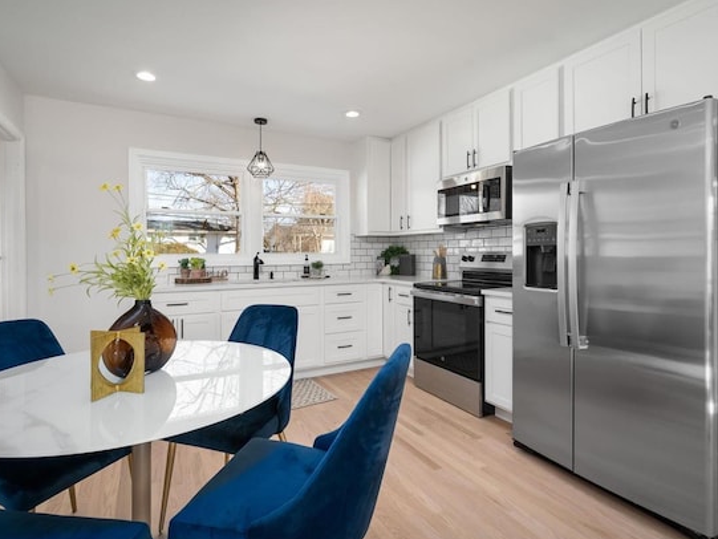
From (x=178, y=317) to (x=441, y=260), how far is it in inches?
98.7

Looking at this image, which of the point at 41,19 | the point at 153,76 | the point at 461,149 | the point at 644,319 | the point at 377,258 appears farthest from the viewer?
the point at 377,258

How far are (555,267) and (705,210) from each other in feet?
2.36

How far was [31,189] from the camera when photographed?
124 inches

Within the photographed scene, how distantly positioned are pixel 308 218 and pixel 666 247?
133 inches

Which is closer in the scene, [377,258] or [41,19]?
[41,19]

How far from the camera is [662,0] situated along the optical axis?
2.11 metres

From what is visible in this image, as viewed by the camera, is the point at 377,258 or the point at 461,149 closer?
the point at 461,149

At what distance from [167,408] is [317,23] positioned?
213 centimetres

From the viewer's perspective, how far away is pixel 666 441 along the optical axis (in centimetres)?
177

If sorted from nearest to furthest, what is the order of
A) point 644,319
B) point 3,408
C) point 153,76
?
point 3,408, point 644,319, point 153,76

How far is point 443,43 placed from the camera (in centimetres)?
247

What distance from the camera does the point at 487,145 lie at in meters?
3.28

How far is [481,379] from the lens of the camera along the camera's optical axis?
295 centimetres

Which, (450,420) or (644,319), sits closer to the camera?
(644,319)

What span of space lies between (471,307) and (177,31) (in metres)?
2.63

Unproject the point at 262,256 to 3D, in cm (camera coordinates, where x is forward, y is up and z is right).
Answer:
(419, 13, -104)

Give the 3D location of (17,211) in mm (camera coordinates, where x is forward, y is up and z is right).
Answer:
(3058, 457, -2705)

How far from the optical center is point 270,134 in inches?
164

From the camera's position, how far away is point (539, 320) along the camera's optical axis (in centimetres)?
230

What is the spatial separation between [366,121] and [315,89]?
2.91 feet

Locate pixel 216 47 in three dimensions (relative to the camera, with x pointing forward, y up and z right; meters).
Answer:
(2.47, 1.40, -0.90)

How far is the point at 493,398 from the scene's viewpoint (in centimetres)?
287
